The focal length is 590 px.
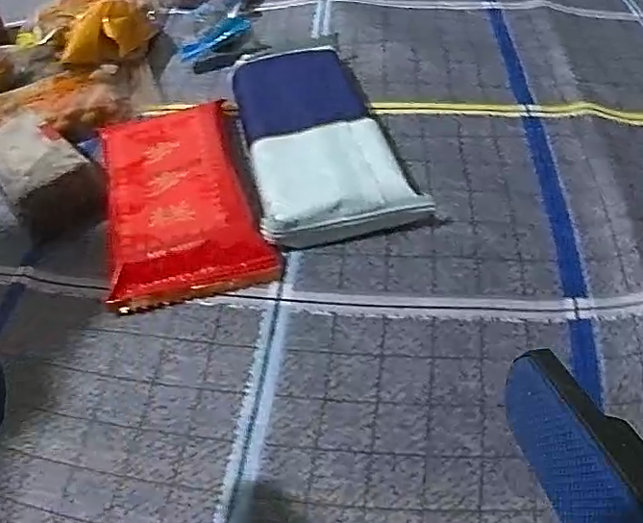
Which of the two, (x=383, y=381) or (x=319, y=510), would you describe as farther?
(x=383, y=381)

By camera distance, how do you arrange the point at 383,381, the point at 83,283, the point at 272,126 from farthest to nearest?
the point at 272,126
the point at 83,283
the point at 383,381

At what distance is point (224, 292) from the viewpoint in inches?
8.18

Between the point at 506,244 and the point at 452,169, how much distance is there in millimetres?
44

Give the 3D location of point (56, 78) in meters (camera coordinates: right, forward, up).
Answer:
(-0.137, 0.273, 0.093)

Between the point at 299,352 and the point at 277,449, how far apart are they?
3.4cm

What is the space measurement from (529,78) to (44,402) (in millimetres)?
261

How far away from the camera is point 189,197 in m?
0.22

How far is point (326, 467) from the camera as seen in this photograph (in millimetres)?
167

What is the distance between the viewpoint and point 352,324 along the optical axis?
198 millimetres

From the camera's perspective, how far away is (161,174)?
232 millimetres

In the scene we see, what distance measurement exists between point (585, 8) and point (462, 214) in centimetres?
20.5

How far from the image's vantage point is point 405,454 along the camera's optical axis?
0.549 feet

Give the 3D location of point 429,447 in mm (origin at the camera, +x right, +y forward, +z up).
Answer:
(32, 168, -55)

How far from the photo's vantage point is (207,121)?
0.25 meters

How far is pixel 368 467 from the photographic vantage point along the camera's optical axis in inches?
6.51

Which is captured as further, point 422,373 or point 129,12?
point 129,12

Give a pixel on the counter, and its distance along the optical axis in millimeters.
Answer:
[443, 296], 201 millimeters
